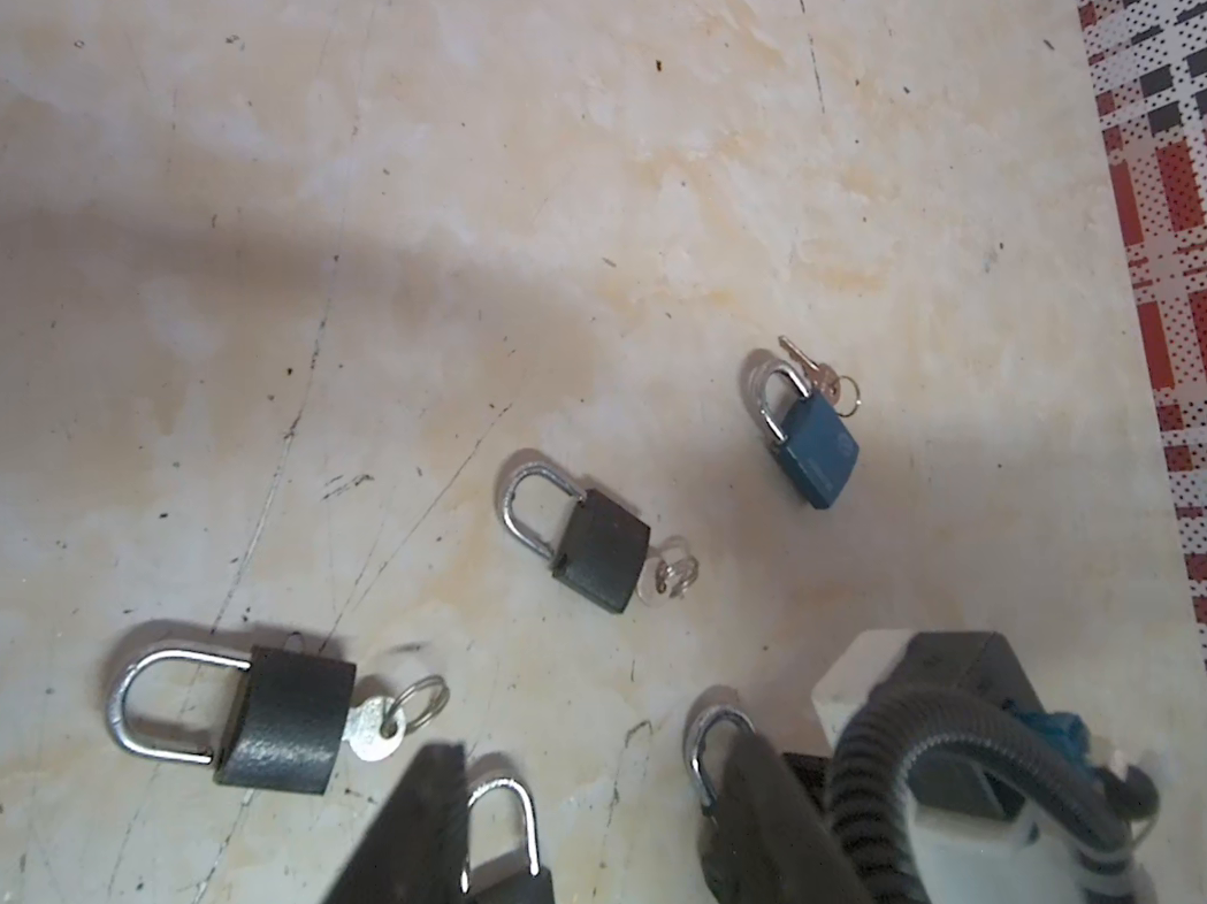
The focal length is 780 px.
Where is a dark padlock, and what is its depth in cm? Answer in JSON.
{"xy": [281, 736], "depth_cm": 20.4}
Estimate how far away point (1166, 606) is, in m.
0.53
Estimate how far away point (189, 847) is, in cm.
19.9
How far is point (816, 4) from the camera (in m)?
0.43
